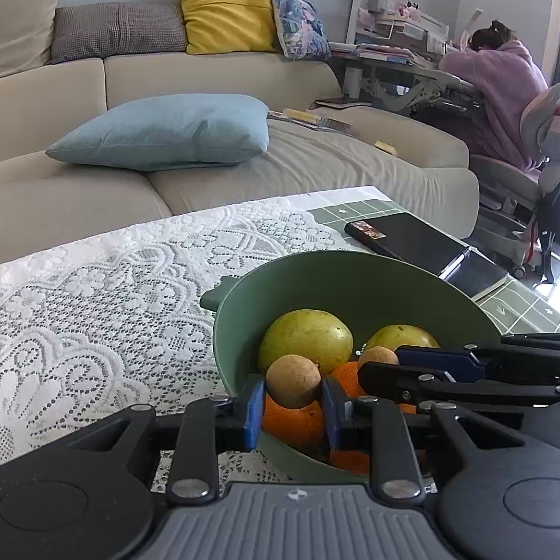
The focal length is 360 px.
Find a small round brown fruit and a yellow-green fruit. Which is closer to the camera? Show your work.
Small round brown fruit: pixel (293, 378), depth: about 14.5 cm
Yellow-green fruit: pixel (314, 334), depth: about 24.2 cm
Comparison: 14.5 < 24.2
Closer to the camera: small round brown fruit
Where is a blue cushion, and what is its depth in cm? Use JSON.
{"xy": [184, 128], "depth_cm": 59.0}
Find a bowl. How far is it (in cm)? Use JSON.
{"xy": [371, 291], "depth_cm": 29.5}
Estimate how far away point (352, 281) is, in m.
0.29
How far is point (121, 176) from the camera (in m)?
0.60
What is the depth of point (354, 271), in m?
0.29
